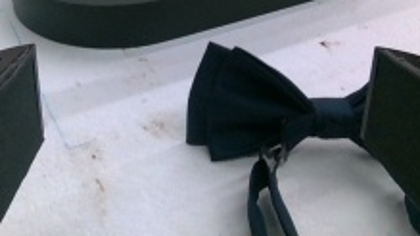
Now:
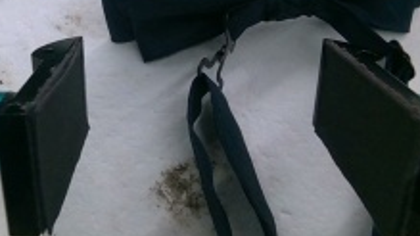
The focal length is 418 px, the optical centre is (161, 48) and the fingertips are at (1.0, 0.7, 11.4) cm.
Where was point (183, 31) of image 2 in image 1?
[246, 139]
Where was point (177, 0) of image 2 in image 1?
[246, 108]
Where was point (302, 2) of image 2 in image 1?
[343, 122]
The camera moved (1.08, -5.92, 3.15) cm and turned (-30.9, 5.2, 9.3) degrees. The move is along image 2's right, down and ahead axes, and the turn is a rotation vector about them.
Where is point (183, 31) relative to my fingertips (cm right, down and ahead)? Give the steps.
In image 1: (246, 139)
Lens distortion: small
Without the rotation = (246, 139) rotated by (30.9, -5.2, -9.3) degrees = (204, -104)
Shift in y = -104 - 31 = -135 px
Pixels from centre = -104 - 48 = -152 px
Depth = (focal length × move down - pixels from centre × move ahead) / shift = (418 × (-5.92) - (-152) × 3.15) / (-135) = (-2474.56 - (-478.8)) / (-135) = -1995.76 / (-135) = 14.8 cm
Right of the camera = (x - centre x) × depth / focal length = (183 - 161) × 14.8 / 418 = 0.8 cm
Down from the camera = (y - centre y) × depth / focal length = (31 - 48) × 14.8 / 418 = -0.6 cm
From the fingertips = (right, down, depth) - fingertips = (0.8, -0.6, 14.8) - (1.0, 0.7, 11.4) = (-0.2, -1.3, 3.4) cm
Would closing now pinch that exact spot? no
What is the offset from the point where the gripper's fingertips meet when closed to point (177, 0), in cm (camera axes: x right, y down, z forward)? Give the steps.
In image 1: (246, 108)
Lens distortion: small
Without the rotation = (246, 108) rotated by (30.9, -5.2, -9.3) degrees = (201, -138)
Shift in y = -138 - 0 = -138 px
Pixels from centre = -138 - 48 = -186 px
Depth = (focal length × move down - pixels from centre × move ahead) / shift = (418 × (-5.92) - (-186) × 3.15) / (-138) = (-2474.56 - (-585.9)) / (-138) = -1888.66 / (-138) = 13.7 cm
Right of the camera = (x - centre x) × depth / focal length = (177 - 161) × 13.7 / 418 = 0.5 cm
Down from the camera = (y - centre y) × depth / focal length = (0 - 48) × 13.7 / 418 = -1.6 cm
From the fingertips = (right, down, depth) - fingertips = (0.5, -1.6, 13.7) - (1.0, 0.7, 11.4) = (-0.5, -2.3, 2.3) cm
Would closing now pinch that exact spot? no
